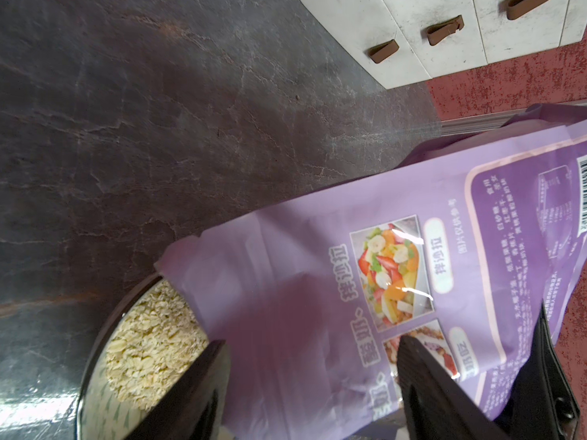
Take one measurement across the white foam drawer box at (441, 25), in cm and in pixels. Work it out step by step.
Real size ~ 29.6 cm
Edge pixels: (323, 25), (586, 25)
Size in pixels = 586 - 323 = 263 px
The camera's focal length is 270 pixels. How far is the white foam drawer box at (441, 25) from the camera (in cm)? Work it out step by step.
Distance from the camera = focal length * real size / size in pixels = 270 * 29.6 / 263 = 30.4 cm
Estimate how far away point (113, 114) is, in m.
0.162
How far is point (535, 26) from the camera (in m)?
0.304
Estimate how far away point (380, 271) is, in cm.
10.8
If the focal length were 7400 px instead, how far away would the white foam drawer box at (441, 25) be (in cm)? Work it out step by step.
Distance from the camera = focal length * real size / size in pixels = 7400 * 29.6 / 263 = 832.9 cm
